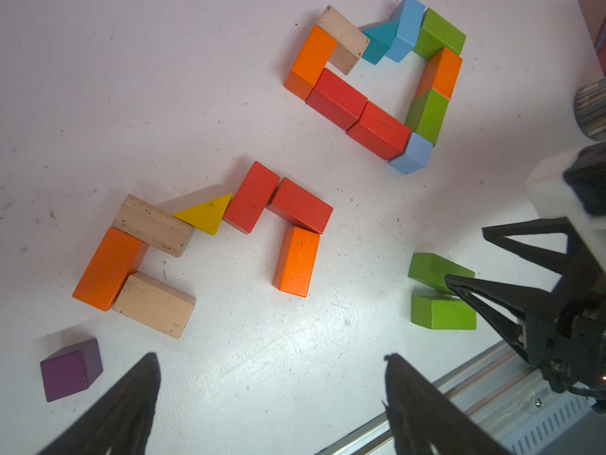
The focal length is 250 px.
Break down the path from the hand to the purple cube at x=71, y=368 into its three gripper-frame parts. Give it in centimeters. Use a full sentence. The arm brings its fingertips to the purple cube at x=71, y=368 by translating the gripper 15.3 cm to the left, 9.5 cm down and 6.6 cm forward.
